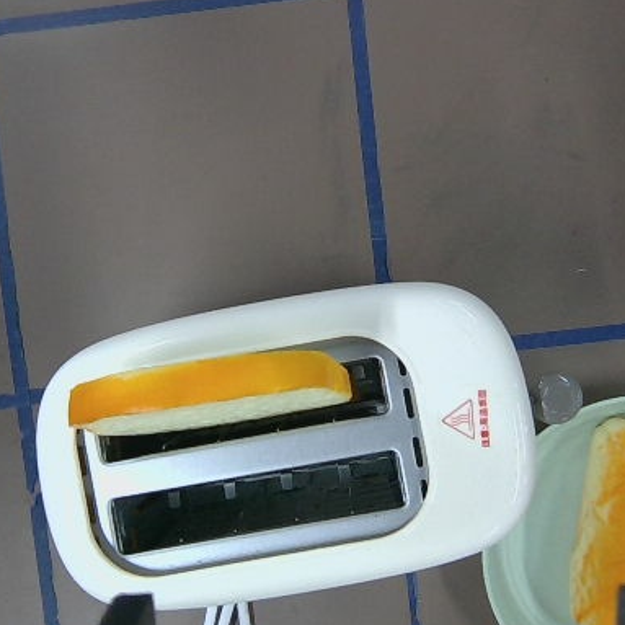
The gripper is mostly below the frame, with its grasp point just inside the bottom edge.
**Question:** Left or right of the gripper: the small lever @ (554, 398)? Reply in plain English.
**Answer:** Right, as far as I can tell.

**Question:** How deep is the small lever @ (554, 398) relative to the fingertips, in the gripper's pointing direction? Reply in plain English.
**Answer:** 7.5 inches in the pointing direction.

